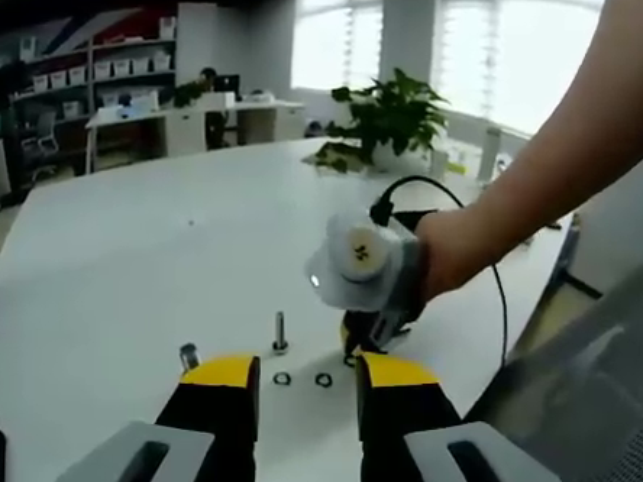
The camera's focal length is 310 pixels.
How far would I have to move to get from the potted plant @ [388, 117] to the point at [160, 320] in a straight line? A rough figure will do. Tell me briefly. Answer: Somewhere around 82cm.
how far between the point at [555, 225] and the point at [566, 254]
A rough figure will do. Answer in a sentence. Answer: That's roughly 129cm.
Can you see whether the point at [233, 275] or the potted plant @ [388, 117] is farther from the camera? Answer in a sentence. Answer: The potted plant @ [388, 117], it's more distant.
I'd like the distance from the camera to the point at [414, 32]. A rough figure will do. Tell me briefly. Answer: Estimated at 226cm.
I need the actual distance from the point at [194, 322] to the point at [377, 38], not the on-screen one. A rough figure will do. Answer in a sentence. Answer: It's about 347cm.
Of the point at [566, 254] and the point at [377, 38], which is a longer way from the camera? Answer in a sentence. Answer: The farther one is the point at [377, 38].
